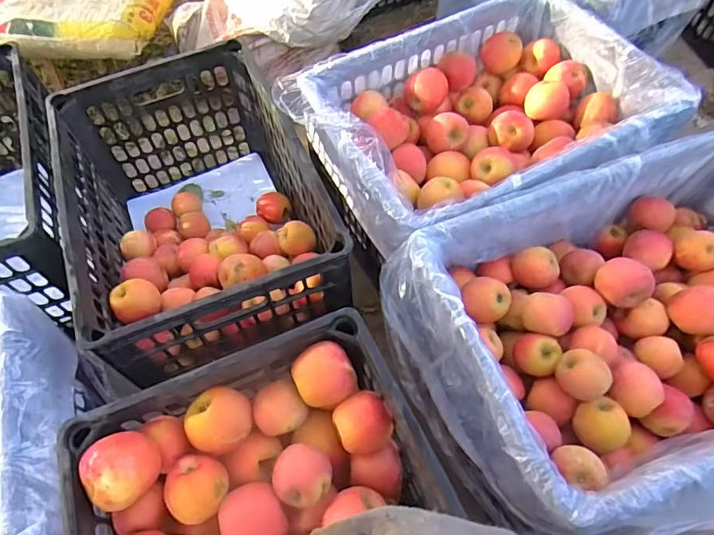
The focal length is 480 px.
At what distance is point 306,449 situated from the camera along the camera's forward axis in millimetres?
508

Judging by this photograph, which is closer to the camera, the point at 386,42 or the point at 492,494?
the point at 492,494

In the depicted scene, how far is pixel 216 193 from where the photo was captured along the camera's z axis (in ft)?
3.228

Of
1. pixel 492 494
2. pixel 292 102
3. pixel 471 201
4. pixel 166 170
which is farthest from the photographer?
pixel 166 170

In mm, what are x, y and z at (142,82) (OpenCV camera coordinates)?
(-374, -322, 807)

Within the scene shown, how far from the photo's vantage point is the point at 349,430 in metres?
0.515

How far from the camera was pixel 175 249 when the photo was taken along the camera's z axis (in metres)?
0.810

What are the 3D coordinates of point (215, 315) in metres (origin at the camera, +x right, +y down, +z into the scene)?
(-0.209, 0.070, 0.689)

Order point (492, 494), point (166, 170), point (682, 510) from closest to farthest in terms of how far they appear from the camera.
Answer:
point (682, 510) → point (492, 494) → point (166, 170)

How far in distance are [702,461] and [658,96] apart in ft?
1.741

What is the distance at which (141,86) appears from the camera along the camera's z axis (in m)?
0.810

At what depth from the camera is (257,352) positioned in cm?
52.7

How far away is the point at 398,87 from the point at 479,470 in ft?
2.116

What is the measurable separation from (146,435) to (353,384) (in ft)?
0.750

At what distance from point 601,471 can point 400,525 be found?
0.353 metres

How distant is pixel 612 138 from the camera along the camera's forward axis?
0.690 meters

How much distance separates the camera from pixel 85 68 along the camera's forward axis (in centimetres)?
122.7

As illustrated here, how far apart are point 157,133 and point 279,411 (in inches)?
25.15

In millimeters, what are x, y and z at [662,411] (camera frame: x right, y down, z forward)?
(344, 164, 570)

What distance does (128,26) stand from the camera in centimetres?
95.7

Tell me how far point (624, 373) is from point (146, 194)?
2.947ft

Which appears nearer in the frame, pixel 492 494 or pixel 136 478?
pixel 136 478

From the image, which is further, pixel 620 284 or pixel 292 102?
pixel 292 102
